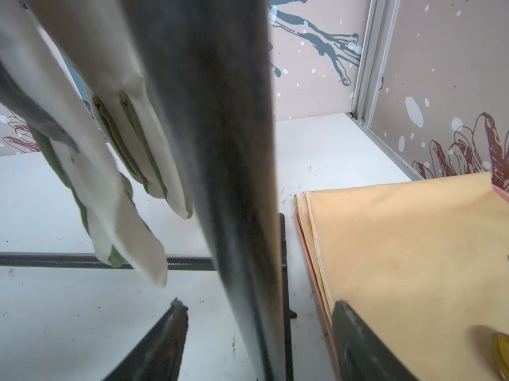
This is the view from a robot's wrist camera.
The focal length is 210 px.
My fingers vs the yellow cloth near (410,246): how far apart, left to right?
Right 15.9cm
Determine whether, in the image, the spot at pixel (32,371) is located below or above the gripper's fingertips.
Below
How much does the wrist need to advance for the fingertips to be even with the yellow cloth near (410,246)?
About 11.5cm
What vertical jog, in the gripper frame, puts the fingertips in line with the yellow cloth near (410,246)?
Down 6.4cm
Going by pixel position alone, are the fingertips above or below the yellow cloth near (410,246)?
Below
